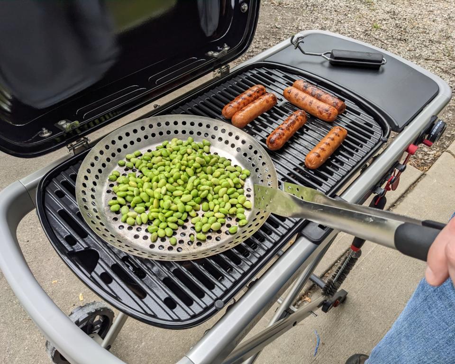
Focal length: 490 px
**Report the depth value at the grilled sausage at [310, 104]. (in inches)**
Approx. 35.3 in

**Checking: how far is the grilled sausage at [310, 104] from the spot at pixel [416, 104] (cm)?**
Approx. 20.9 cm

